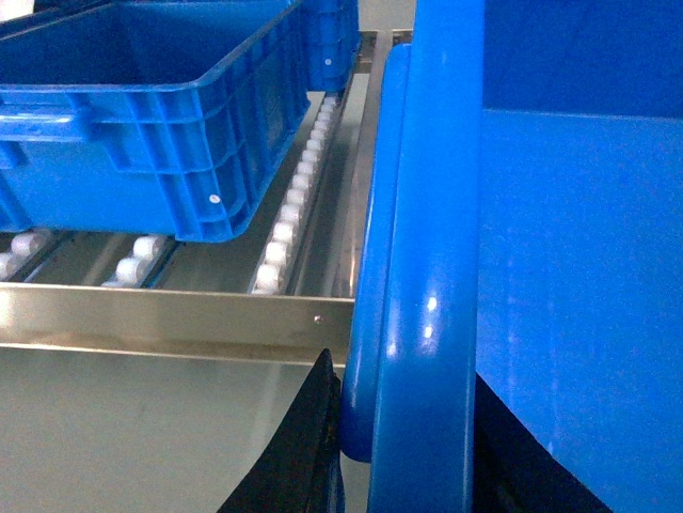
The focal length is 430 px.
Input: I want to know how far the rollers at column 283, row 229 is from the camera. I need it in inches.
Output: It's roughly 18.7 in from the lens.
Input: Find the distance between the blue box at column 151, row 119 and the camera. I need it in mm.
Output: 355 mm or so.
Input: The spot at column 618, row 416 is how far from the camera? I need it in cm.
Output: Estimated at 21.3 cm.
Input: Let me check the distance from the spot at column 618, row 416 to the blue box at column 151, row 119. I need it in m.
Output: Roughly 0.387 m in a straight line.
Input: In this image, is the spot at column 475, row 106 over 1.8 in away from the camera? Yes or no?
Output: yes
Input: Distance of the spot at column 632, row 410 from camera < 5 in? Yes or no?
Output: no
